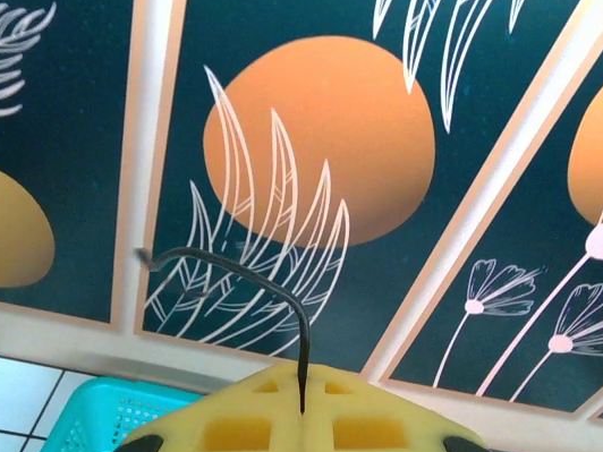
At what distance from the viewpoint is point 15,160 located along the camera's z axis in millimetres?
444

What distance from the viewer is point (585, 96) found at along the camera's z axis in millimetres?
408

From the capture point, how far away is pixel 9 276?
0.535 metres

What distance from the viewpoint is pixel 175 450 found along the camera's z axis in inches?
2.42

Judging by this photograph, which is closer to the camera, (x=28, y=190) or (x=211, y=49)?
(x=211, y=49)

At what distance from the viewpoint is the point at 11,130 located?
16.74 inches

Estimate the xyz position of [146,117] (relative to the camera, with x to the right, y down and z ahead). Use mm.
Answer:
(-146, -103, 419)

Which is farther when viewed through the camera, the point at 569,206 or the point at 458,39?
the point at 569,206

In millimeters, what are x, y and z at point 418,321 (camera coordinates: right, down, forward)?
(150, 122, 577)

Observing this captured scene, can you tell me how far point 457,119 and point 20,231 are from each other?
0.480 metres

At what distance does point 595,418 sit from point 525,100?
0.568 meters

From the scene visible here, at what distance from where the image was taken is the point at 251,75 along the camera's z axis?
0.397m

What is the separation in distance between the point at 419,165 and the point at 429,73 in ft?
0.302

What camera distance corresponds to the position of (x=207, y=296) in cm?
55.2

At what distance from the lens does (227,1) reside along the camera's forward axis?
1.188 feet

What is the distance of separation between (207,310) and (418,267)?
0.265 m

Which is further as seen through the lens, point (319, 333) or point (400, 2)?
point (319, 333)

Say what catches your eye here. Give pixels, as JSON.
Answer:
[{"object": "black cable", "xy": [236, 271]}]
